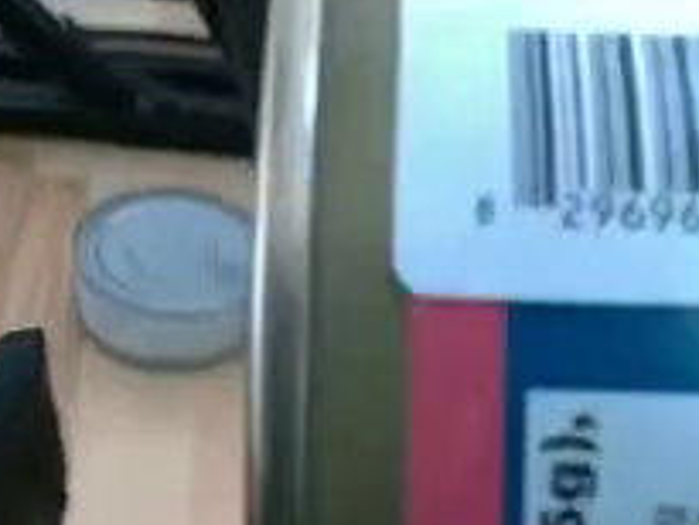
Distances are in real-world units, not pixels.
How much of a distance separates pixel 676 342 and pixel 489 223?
0.040 ft

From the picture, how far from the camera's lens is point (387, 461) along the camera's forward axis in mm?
61

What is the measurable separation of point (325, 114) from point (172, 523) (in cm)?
35.4

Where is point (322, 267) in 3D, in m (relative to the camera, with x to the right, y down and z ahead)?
(-0.002, 0.000, 0.062)

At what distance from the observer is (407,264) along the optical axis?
2.43 inches

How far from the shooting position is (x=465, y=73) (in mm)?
66

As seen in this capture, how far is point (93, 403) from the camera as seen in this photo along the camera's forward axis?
1.436 feet

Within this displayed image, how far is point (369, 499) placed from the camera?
2.43 inches

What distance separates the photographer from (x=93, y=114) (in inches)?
22.57

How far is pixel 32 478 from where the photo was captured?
9.8cm

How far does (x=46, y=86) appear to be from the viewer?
0.58 m

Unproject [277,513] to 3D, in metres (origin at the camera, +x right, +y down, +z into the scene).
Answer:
(-0.004, 0.014, 0.063)

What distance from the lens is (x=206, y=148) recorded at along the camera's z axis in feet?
1.93

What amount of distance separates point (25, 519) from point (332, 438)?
46mm

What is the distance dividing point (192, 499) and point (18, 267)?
0.499 ft

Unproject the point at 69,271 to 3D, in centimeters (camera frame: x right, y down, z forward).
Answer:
(-12.7, 0.3, 49.9)

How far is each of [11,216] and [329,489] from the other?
49.1 cm

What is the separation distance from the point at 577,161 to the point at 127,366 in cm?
40.9
